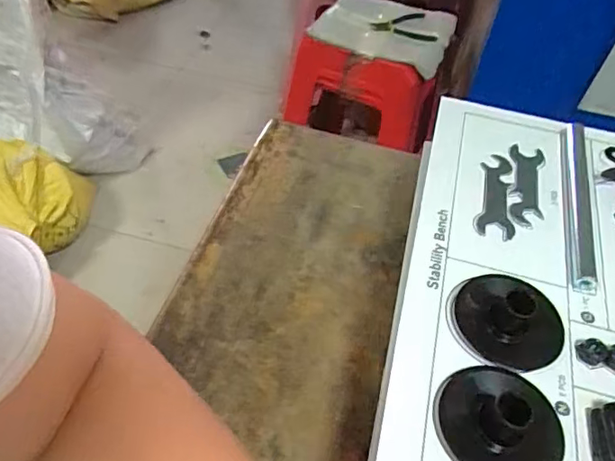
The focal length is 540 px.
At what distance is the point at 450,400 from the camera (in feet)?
1.061

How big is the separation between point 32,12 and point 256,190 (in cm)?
88.8

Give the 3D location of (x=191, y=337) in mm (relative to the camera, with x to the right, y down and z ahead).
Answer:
(-89, 82, 416)

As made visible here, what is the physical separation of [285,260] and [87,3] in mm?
1946

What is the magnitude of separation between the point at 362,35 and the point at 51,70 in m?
0.782

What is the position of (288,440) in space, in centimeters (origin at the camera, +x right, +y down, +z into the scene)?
(-1.3, 14.5, 37.3)

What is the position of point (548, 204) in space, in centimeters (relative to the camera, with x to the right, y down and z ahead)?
(19.1, -2.0, 43.1)

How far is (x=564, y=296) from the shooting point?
14.95 inches

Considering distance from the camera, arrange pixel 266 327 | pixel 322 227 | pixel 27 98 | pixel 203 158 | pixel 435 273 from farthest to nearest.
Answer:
pixel 203 158
pixel 27 98
pixel 322 227
pixel 266 327
pixel 435 273

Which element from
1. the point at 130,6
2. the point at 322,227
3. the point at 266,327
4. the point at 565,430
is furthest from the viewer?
the point at 130,6

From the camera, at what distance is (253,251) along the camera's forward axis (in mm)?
482

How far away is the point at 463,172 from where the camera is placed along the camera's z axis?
17.67 inches

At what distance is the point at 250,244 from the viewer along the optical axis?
48.6cm

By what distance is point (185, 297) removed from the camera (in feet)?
1.430

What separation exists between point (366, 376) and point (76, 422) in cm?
22.0

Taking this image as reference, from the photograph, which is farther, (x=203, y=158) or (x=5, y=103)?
(x=203, y=158)

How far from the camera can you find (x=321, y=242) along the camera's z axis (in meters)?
0.491

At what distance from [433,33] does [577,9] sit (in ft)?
1.012

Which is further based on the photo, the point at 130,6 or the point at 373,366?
the point at 130,6

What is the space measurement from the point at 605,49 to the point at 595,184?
3.110ft

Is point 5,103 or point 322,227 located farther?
point 5,103

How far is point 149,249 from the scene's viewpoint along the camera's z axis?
1.397 meters

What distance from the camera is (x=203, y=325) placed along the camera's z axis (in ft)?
1.390
